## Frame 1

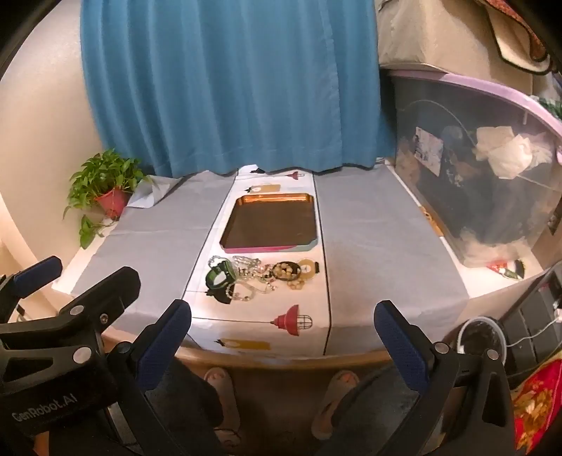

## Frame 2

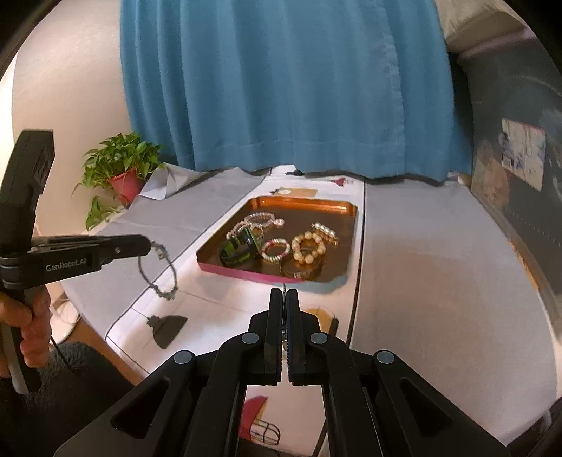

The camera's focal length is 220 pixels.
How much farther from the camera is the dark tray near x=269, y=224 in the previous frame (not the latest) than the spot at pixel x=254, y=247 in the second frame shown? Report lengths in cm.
27.8 centimeters
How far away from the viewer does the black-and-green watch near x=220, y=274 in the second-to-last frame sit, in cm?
48.4 centimeters
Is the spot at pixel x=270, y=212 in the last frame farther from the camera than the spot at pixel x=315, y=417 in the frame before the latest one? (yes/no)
no
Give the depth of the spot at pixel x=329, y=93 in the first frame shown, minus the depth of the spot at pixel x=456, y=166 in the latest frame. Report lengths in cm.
11.6 centimeters
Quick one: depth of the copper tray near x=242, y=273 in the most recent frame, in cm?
30.2 centimeters
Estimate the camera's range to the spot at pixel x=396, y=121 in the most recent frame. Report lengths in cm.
43.5 centimeters
